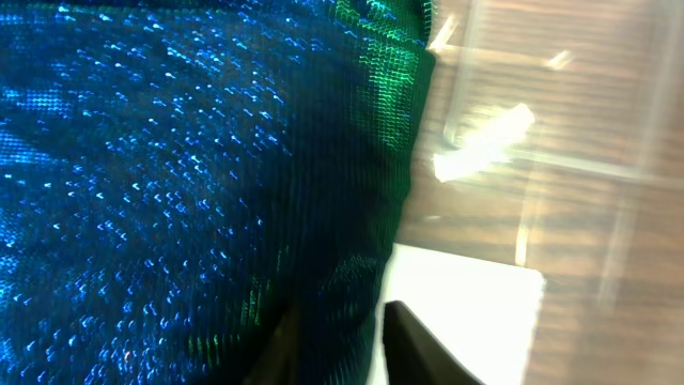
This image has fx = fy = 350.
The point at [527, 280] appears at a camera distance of 13.5 centimeters.
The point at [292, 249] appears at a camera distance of 11.9 centimeters.
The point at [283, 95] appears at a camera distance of 12.3 centimeters.
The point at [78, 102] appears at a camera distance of 12.8 centimeters.
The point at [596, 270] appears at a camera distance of 13.4 centimeters.
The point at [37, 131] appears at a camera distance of 12.8 centimeters.
